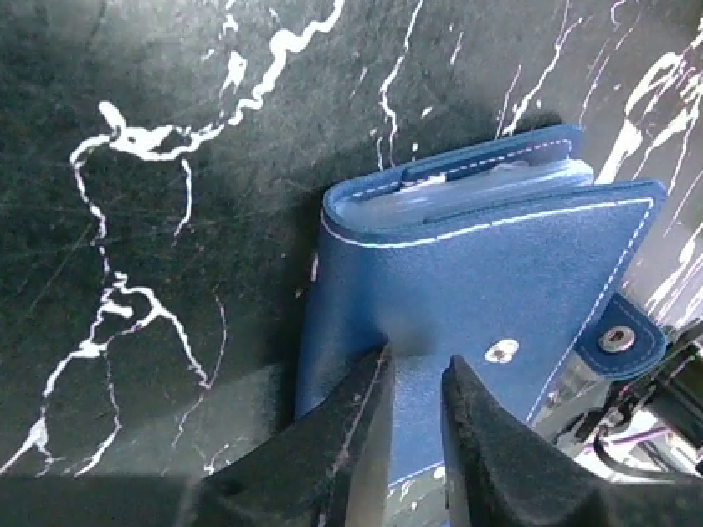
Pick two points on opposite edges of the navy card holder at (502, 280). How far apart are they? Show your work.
Actual size: about 7.8 cm
Edge pixels: (302, 351), (630, 258)
Size in the image = sqrt((630 - 302)^2 + (351 - 258)^2) = 341 px
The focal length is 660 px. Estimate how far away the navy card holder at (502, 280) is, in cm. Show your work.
Distance = focal length * actual size / size in the image = 660 * 7.8 / 341 = 15.1 cm
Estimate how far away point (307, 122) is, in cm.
10.6
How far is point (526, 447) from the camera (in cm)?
8.9
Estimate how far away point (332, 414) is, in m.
0.10
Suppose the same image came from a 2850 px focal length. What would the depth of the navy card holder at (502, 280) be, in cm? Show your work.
Distance = focal length * actual size / size in the image = 2850 * 7.8 / 341 = 65.2 cm
